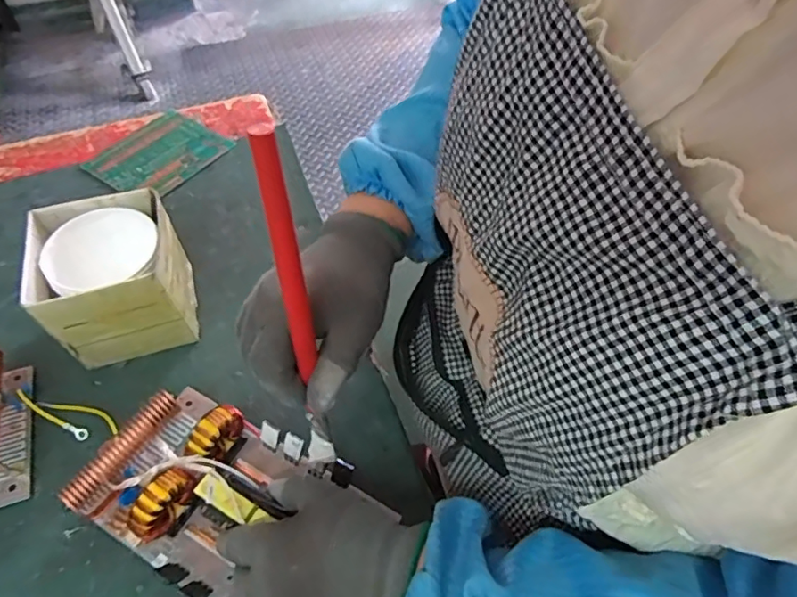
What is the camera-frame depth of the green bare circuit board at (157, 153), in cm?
67.7
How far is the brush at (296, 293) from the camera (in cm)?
32.8
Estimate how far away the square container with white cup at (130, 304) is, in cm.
49.3
